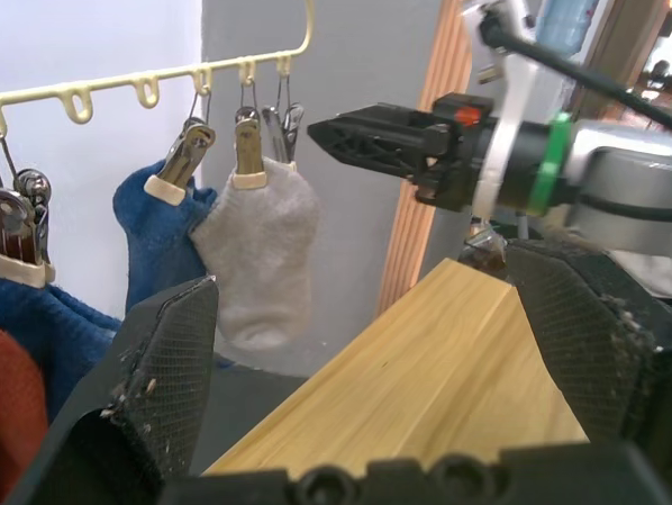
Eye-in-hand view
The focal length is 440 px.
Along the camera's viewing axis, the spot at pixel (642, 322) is 6.5 centimeters out.
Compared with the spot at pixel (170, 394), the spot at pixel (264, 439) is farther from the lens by 27.9 centimeters.
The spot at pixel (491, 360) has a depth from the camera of 47.8 centimeters.
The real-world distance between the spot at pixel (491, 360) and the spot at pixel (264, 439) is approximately 25.9 centimeters.
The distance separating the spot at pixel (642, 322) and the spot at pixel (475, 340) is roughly 46.2 centimeters.
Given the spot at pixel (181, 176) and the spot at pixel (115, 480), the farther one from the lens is the spot at pixel (181, 176).
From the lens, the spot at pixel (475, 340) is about 50.3 centimeters away.
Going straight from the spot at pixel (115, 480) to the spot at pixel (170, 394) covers 1.5 centimeters.
